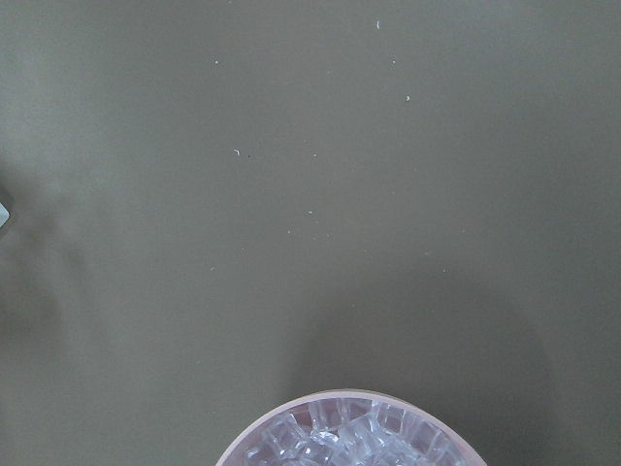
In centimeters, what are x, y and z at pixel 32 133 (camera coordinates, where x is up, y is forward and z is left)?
(9.6, 42.1, 26.1)

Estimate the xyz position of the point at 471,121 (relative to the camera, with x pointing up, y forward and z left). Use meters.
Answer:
(0.094, 0.373, -0.132)

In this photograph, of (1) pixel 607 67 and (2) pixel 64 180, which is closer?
(1) pixel 607 67

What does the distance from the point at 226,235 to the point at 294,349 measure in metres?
0.113

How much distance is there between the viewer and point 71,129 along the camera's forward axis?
0.417 meters

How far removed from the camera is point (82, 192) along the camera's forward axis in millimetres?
410

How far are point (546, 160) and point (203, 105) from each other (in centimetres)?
29.4

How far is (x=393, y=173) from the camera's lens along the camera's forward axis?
377 mm

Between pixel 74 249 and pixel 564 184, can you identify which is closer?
pixel 564 184

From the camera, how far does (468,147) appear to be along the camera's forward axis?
372 millimetres

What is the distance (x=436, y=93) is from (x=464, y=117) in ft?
0.102

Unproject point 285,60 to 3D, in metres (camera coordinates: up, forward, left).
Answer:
(0.154, 0.397, 0.022)

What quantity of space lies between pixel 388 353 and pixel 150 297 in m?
0.209

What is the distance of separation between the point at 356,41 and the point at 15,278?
1.225 ft

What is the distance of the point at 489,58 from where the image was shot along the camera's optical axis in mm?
376

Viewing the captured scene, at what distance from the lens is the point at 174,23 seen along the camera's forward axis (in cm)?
41.3

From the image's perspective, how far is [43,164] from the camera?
1.368ft

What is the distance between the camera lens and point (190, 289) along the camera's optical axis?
0.391 meters

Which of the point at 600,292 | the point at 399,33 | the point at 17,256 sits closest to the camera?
the point at 600,292

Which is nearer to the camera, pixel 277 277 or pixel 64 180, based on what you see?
pixel 277 277

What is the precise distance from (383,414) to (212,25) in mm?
354

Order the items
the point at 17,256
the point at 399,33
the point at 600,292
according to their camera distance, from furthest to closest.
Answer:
the point at 17,256
the point at 399,33
the point at 600,292

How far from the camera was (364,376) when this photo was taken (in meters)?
0.367
